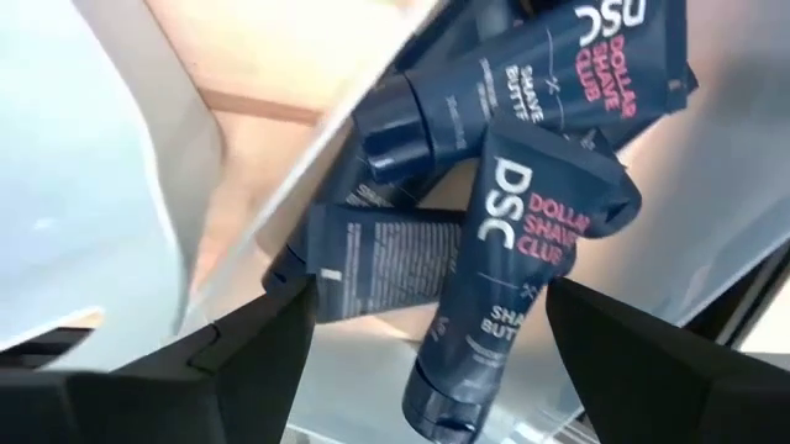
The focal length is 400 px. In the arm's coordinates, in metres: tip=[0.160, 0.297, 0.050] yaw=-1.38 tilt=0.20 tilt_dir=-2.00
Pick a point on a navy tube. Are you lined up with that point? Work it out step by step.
Navy tube: at (561, 73)
Going straight down, the gripper lands at: (412, 237)
Offset right in the picture: about 0.039 m
Offset up in the picture: about 0.054 m
Picture right, in the arm's axes = (cos(yaw), sin(yaw)) = (cos(-1.38), sin(-1.38)) = (0.190, -0.982)
Picture up, in the arm's axes = (-sin(yaw), cos(yaw)) = (0.982, 0.190)
Move = offset right * picture right + offset up * picture up = 0.039 * (0.190, -0.982) + 0.054 * (0.982, 0.190) = (0.060, -0.028) m
New position = tip + move = (0.160, 0.297) + (0.060, -0.028) = (0.220, 0.269) m
Length of the move = sqrt(0.060^2 + (-0.028)^2) = 0.066 m
Lined up (within 0.02 m)? 0.066 >= 0.02, so no
